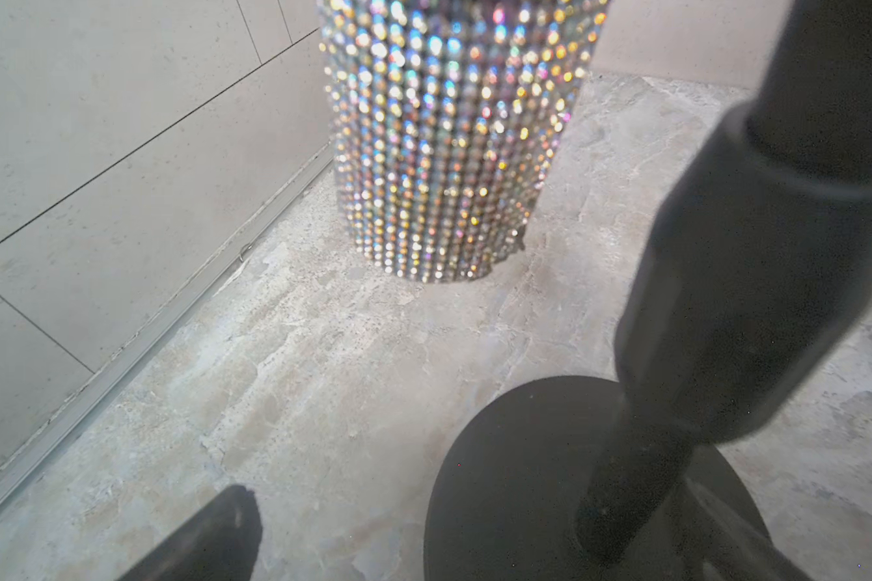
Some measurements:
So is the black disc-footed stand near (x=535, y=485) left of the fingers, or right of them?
right
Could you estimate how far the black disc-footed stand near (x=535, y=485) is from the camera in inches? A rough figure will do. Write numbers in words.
six inches
